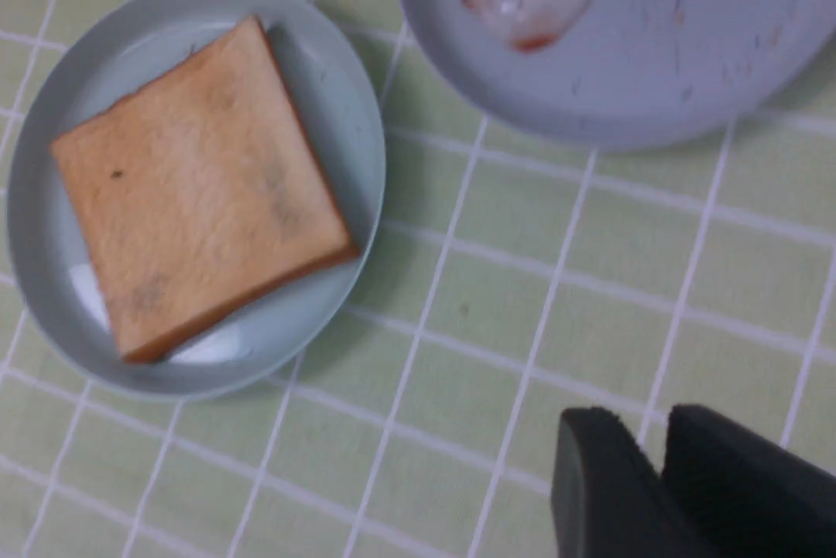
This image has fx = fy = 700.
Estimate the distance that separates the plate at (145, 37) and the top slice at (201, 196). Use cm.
9.6
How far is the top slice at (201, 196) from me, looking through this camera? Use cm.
31.6
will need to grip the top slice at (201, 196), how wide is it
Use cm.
11.5
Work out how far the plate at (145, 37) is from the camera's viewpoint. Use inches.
13.8
